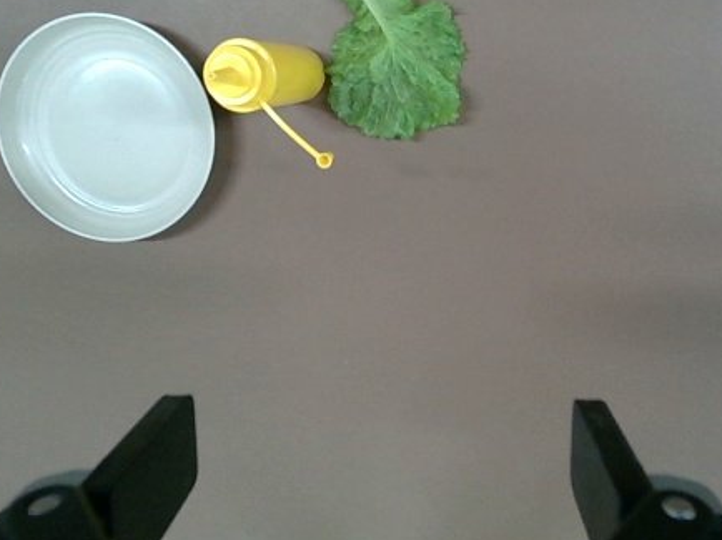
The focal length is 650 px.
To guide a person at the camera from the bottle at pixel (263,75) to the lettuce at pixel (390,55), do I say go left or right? right
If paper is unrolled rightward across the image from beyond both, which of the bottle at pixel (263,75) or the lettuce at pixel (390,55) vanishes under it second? the lettuce
